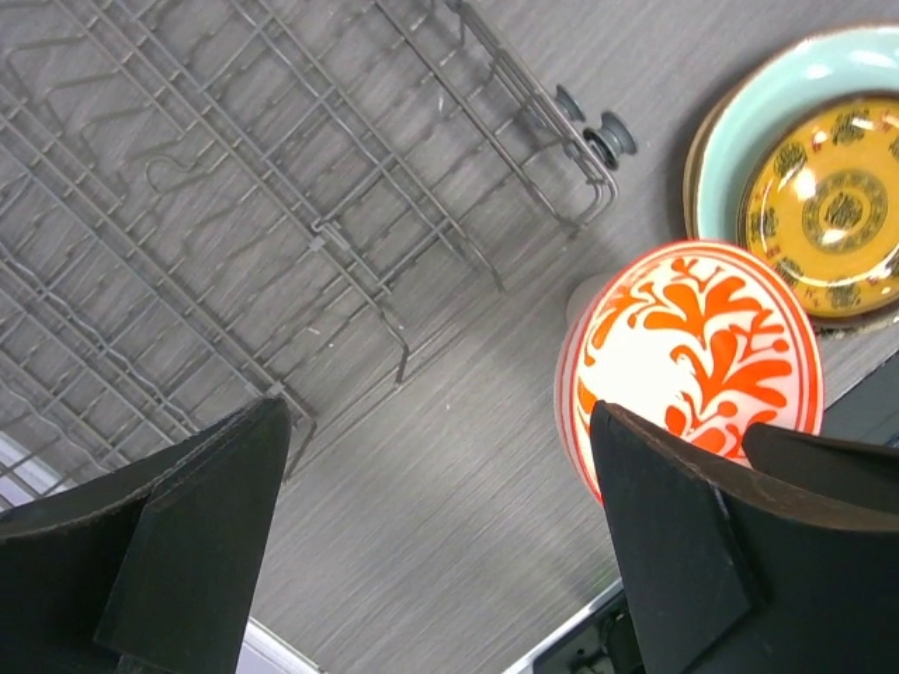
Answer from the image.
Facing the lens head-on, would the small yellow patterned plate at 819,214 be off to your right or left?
left
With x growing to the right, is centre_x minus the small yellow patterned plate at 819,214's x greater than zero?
no
